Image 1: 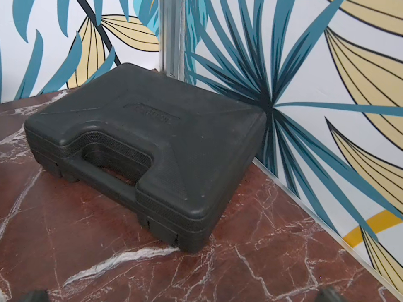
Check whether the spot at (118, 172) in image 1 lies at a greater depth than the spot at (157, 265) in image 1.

Yes

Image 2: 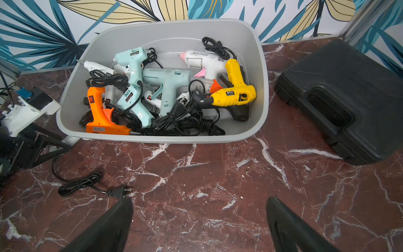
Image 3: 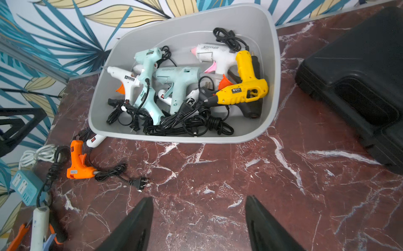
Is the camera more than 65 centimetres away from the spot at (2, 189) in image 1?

No

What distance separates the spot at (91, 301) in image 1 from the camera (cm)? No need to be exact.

23

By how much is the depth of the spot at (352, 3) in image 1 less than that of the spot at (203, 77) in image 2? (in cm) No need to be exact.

14

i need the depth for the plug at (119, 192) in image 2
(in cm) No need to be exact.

31

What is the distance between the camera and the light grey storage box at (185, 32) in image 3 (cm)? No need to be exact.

43

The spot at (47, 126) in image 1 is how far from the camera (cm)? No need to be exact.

29

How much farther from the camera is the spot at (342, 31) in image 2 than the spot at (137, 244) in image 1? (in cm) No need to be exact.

18

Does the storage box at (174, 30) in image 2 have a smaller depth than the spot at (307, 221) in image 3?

No

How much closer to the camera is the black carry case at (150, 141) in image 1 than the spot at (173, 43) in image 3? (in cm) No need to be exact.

17

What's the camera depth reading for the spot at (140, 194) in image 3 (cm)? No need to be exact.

36

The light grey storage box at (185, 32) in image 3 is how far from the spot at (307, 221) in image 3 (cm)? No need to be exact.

51

